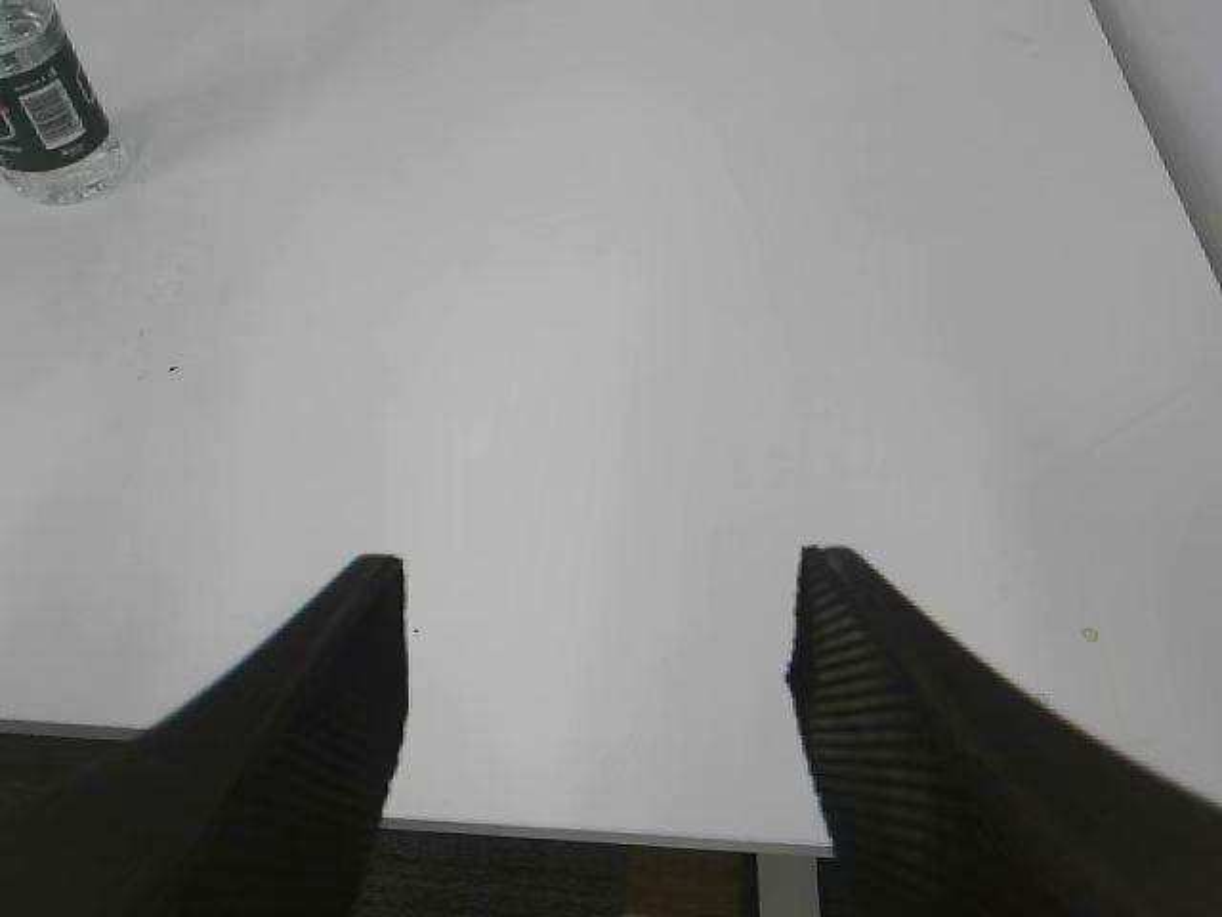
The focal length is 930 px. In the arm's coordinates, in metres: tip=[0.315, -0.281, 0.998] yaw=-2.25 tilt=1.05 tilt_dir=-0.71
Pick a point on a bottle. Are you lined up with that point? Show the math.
Bottle: pixel (62, 157)
Where the gripper would land if lowered vertically: (558, 888)
Error right in the image ≈ -0.228 m
Error up in the image ≈ 0.297 m
Image right, in the arm's axes = (cos(yaw), sin(yaw)) = (cos(-2.25), sin(-2.25)) = (-0.628, -0.778)
Image up, in the arm's axes = (-sin(yaw), cos(yaw)) = (0.778, -0.628)
Move = error right * image right + error up * image up = -0.228 * (-0.628, -0.778) + 0.297 * (0.778, -0.628) = (0.374, -0.009) m
Target = tip + move = (0.315, -0.281) + (0.374, -0.009) = (0.689, -0.290) m
Length of the move = sqrt(0.374^2 + (-0.009)^2) = 0.374 m
Lined up (within 0.02 m)? 0.374 >= 0.02, so no
